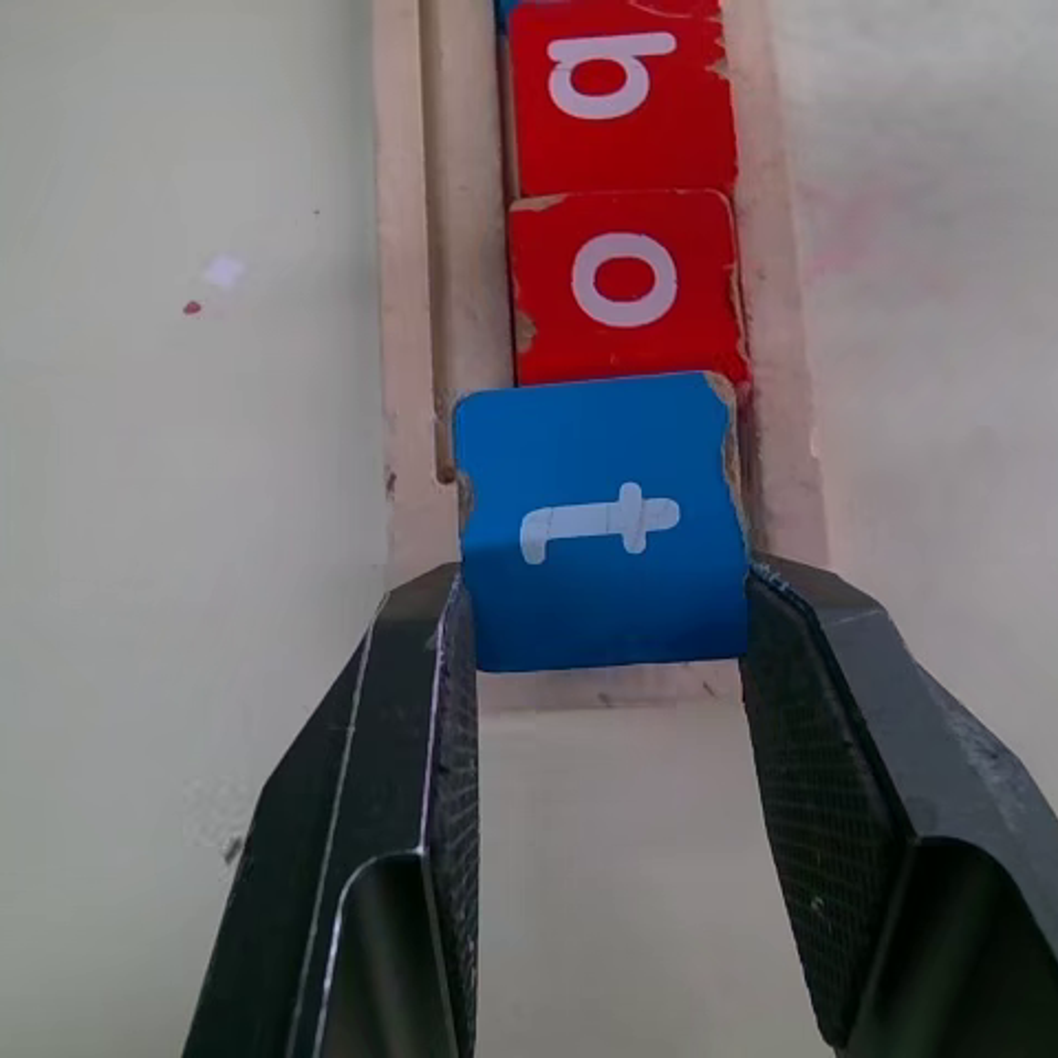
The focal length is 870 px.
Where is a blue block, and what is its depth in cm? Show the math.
Location: (602, 527)
Opposite edges: (592, 382), (612, 664)
Size in pixels = √((612 - 592)² + (664 - 382)²) = 283 px
Actual size ≈ 3.1 cm
Distance from the camera = focal length · actual size / size in pixels = 870 · 3.1 / 283 = 9.5 cm
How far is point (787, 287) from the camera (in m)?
0.12
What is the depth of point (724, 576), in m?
0.09
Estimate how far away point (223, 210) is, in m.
0.13
